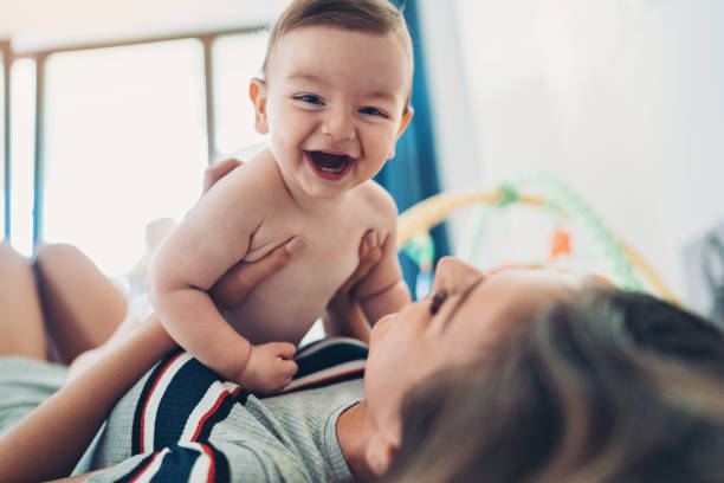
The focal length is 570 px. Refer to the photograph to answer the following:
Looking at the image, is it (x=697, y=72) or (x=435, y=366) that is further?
(x=697, y=72)

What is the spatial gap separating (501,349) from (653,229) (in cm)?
176

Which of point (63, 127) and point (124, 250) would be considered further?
point (63, 127)

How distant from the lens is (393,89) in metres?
0.66

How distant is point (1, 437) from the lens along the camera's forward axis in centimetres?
64

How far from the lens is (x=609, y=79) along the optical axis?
6.89 ft

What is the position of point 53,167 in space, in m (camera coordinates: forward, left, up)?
(3.55, 1.91, 0.46)

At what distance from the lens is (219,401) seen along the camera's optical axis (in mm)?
587

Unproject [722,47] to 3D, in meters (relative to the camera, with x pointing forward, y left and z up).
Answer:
(1.39, -0.87, 0.47)

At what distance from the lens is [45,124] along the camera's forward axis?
3.75 meters

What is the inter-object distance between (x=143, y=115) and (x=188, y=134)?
0.31m

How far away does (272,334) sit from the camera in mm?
791

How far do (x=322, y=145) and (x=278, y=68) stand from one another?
0.12m

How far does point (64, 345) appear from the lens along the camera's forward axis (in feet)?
4.80

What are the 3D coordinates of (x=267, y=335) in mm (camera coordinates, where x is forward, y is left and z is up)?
(789, 129, -129)

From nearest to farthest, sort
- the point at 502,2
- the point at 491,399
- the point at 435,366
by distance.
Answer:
the point at 491,399
the point at 435,366
the point at 502,2

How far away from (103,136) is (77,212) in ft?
4.31

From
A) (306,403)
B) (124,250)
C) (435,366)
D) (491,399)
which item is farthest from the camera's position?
(124,250)

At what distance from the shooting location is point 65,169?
3.48 metres

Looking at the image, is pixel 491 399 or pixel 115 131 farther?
pixel 115 131

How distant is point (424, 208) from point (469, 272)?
1.11m

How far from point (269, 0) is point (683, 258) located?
2.88 meters

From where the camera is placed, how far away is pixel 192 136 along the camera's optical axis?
3547mm
